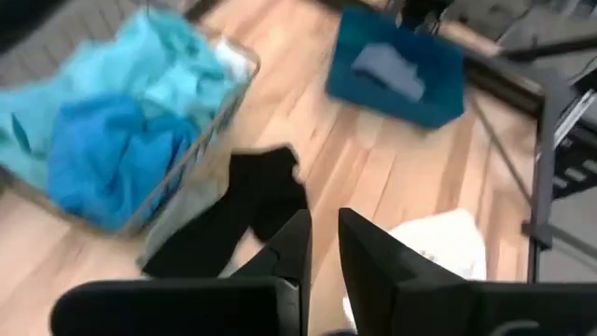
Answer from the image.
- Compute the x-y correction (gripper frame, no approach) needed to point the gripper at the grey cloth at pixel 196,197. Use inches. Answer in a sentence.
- Aligning the claw with the grey cloth at pixel 196,197 in gripper coordinates takes 6.1 inches left and 4.7 inches down.
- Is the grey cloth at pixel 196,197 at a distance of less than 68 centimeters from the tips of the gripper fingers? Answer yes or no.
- Yes
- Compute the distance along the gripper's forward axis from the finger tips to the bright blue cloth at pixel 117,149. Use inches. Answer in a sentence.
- In the gripper's forward direction, the gap from the tips to the bright blue cloth at pixel 117,149 measures 8.1 inches.
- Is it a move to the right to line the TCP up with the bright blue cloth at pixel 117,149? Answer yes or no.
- No
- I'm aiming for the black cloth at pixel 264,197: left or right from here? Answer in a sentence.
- With respect to the fingers, the black cloth at pixel 264,197 is located on the left.
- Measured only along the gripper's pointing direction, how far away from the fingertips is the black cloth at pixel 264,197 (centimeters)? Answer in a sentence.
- Depth-wise, along the approach, the black cloth at pixel 264,197 lies in front of the fingers by 31.3 centimeters.
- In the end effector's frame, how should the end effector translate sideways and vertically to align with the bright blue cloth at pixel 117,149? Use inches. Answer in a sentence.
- Aligning the claw with the bright blue cloth at pixel 117,149 in the gripper frame takes 8.0 inches left and 1.2 inches down.
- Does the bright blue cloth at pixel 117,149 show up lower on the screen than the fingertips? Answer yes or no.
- No.
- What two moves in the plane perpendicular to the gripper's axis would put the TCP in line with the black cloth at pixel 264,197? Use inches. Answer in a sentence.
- Aligning the claw with the black cloth at pixel 264,197 in the gripper frame takes 2.6 inches left and 5.3 inches down.
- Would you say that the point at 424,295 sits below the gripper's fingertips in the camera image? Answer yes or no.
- Yes.
